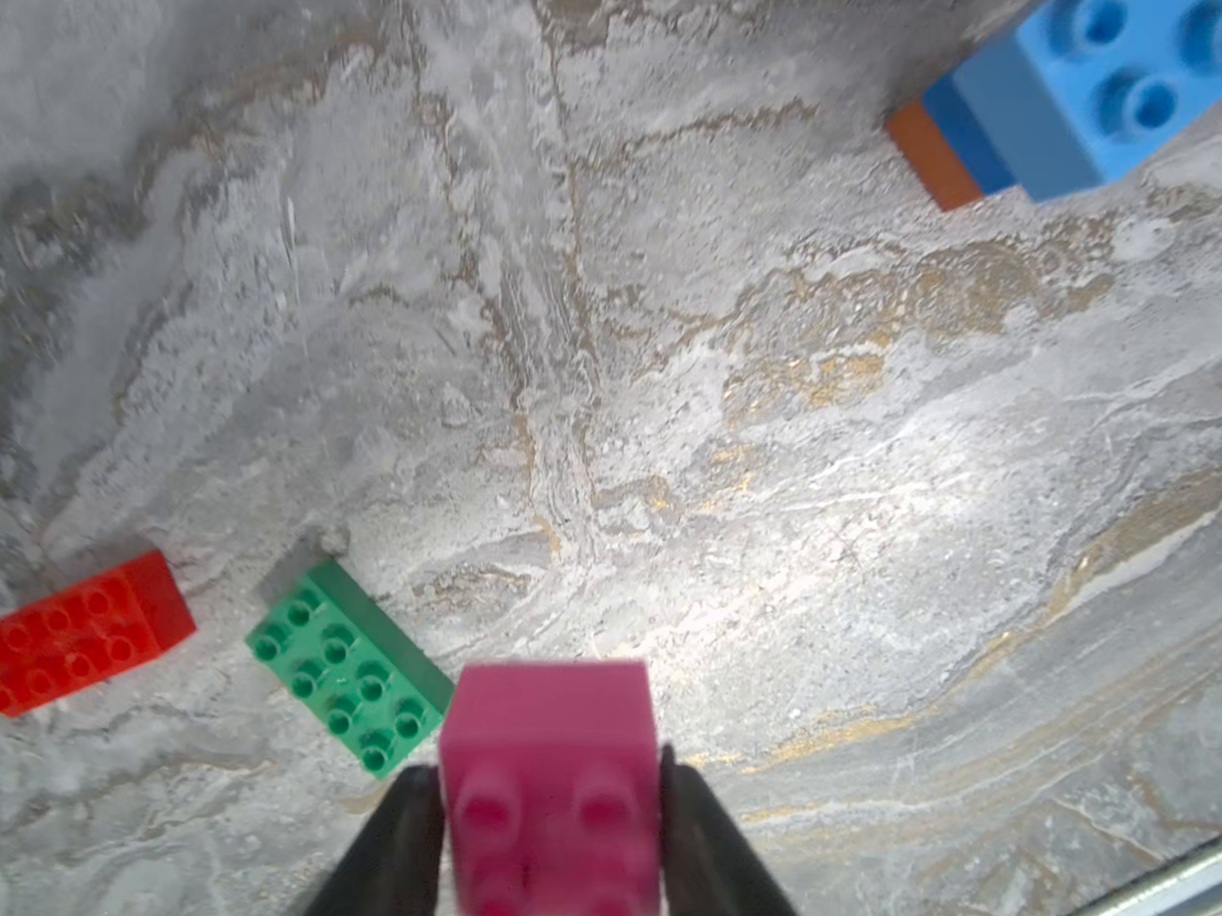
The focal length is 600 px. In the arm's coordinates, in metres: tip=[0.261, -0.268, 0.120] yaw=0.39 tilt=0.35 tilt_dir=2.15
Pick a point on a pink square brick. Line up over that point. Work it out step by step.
Pink square brick: pixel (550, 762)
Going straight down, the gripper lands at: (553, 803)
Gap right in the image ≈ 0.001 m
Gap up in the image ≈ 0.013 m
Image right, in the arm's axes = (cos(yaw), sin(yaw)) = (cos(0.39), sin(0.39)) = (0.925, 0.380)
Image up, in the arm's axes = (-sin(yaw), cos(yaw)) = (-0.380, 0.925)
Move = gap right × image right + gap up × image up = 0.001 × (0.925, 0.380) + 0.013 × (-0.380, 0.925) = (-0.004, 0.012) m
Target = tip + move = (0.261, -0.268) + (-0.004, 0.012) = (0.257, -0.256) m
Length of the move = √((-0.004)² + 0.012²) = 0.013 m
Already lined up (within 0.02 m)? 0.013 < 0.02, so yes
